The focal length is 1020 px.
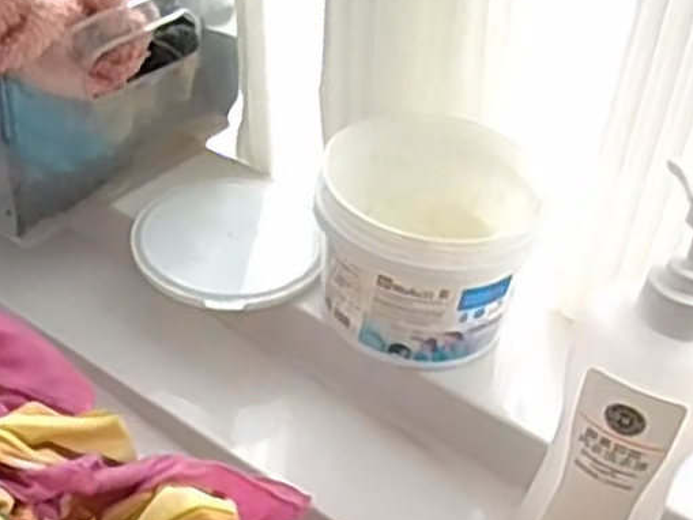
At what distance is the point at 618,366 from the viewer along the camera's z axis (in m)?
0.451

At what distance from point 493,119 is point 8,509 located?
35.0cm

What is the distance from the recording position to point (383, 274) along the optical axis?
55.0 cm

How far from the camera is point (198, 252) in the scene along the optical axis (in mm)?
650

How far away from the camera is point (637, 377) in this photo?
448mm

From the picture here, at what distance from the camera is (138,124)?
0.691 metres

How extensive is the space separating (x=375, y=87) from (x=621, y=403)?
245mm

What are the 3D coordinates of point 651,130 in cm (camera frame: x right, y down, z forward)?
(14.9, -6.5, 52.7)

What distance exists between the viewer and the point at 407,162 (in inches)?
24.77

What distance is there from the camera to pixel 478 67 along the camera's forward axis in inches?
23.19

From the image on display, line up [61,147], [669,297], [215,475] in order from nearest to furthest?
[669,297], [215,475], [61,147]

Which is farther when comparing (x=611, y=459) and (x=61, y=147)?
(x=61, y=147)

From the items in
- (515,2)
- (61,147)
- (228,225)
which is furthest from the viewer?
(228,225)

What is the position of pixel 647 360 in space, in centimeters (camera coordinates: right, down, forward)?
(12.4, 4.2, 44.7)

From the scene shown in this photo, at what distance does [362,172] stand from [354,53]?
0.077 meters

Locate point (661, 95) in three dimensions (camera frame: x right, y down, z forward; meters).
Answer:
(0.150, -0.079, 0.514)

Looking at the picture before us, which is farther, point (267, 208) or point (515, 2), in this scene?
point (267, 208)

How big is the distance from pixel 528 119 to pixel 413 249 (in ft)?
0.353

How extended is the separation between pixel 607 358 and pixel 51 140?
339mm

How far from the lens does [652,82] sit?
1.685 feet

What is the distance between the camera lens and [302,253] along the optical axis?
667mm

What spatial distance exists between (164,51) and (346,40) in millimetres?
129

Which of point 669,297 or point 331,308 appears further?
point 331,308
